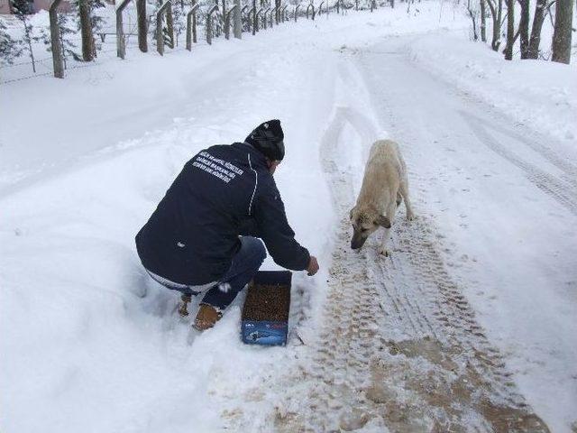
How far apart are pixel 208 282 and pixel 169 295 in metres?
0.73

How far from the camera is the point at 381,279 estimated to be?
4387 millimetres

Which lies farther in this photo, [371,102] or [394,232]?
[371,102]

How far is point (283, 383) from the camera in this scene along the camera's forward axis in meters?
3.14

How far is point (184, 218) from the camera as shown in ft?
10.4

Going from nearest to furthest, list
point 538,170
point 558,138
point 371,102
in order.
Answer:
point 538,170 → point 558,138 → point 371,102

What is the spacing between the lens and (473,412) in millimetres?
2916

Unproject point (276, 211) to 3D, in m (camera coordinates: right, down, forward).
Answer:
(-0.09, -0.03, 3.26)

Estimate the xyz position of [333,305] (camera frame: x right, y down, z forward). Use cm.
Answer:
(38, 77, 398)

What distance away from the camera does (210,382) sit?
10.2 ft

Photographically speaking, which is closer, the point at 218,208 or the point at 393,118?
the point at 218,208

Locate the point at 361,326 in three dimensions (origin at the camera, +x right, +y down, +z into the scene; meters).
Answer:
(0.59, 0.88, 3.72)

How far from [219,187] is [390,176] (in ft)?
8.00

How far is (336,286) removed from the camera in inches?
168

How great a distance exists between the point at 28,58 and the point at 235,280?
13.9m

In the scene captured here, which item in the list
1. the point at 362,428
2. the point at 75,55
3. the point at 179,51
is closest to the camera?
the point at 362,428

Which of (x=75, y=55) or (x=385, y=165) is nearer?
(x=385, y=165)

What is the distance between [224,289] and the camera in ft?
11.9

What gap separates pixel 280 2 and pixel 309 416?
48614 millimetres

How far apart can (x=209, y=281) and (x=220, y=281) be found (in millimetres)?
166

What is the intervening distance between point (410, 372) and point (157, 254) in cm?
197

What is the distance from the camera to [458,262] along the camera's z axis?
460cm

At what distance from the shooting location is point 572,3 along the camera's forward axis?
1328cm
